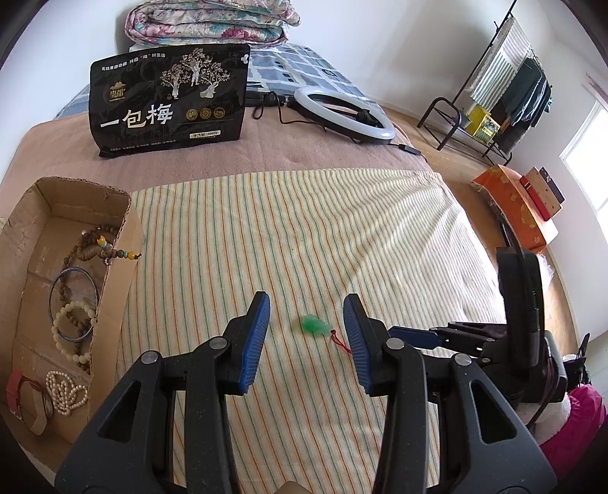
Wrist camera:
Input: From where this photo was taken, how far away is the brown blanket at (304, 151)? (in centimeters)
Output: 36.8 centimeters.
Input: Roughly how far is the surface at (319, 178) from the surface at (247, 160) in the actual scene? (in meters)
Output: Roughly 0.106 meters in a straight line.
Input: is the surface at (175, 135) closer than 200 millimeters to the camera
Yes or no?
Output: No
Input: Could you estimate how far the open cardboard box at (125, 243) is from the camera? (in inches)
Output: About 5.9 inches from the camera.
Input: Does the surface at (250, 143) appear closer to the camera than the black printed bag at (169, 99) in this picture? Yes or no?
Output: No
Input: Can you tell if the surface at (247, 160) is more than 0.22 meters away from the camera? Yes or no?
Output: Yes
